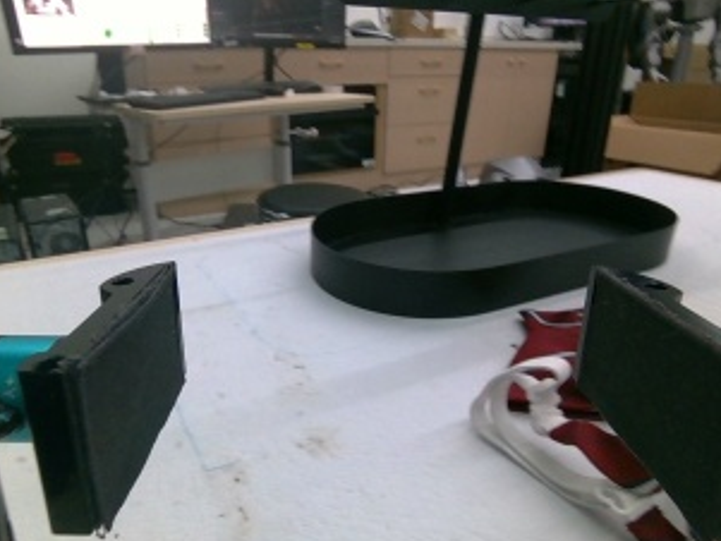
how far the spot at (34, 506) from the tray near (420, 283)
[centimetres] Around 20.7 cm, point to point.
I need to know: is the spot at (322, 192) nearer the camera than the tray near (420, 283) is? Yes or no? no
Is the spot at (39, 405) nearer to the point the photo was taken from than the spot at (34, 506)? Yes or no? yes
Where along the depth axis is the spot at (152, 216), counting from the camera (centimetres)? Approximately 175.6 cm.
